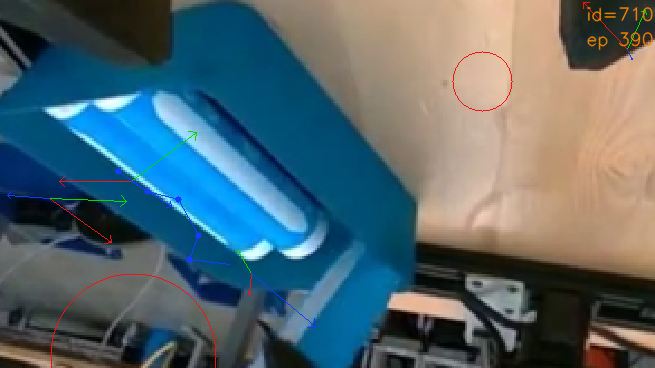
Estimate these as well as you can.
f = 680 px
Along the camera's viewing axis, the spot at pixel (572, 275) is 542 millimeters out.
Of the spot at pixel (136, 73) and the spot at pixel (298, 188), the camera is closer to the spot at pixel (136, 73).
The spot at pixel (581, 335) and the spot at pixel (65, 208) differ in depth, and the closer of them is the spot at pixel (581, 335).
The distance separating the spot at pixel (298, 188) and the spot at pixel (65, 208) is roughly 2333 millimeters.
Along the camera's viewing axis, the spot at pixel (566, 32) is 95 millimeters out.
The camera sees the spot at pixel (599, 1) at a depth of 80 millimeters.
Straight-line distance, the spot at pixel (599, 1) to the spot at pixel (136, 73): 320 millimeters.
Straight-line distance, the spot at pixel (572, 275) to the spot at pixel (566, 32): 489 millimeters.
